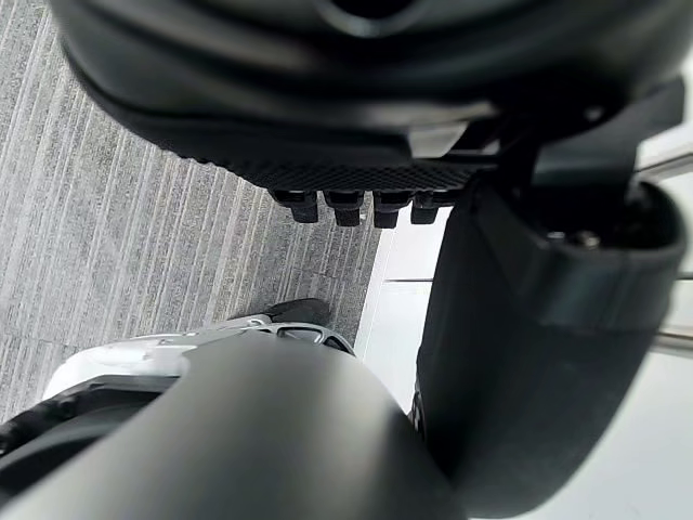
Report the depth value at the spot at (x=358, y=165). [cm]
Answer:
The spot at (x=358, y=165) has a depth from the camera of 6.3 cm.
Which one's nearer, the spot at (x=112, y=180) or the spot at (x=247, y=163)?
Answer:
In this photo, of the spot at (x=112, y=180) and the spot at (x=247, y=163), the one closer to the camera is the spot at (x=247, y=163).
nearer the camera? the spot at (x=62, y=382) or the spot at (x=457, y=286)
Answer:
Between the spot at (x=457, y=286) and the spot at (x=62, y=382), the nearer to the camera turns out to be the spot at (x=457, y=286).
Distance of the spot at (x=358, y=165) relative to the spot at (x=426, y=459)? [cm]
Answer:
Going straight from the spot at (x=426, y=459) to the spot at (x=358, y=165) covers 6.7 cm.
In this picture, how far from the camera is the spot at (x=426, y=459)? [cm]
Answer:
The camera sees the spot at (x=426, y=459) at a depth of 7.4 cm.
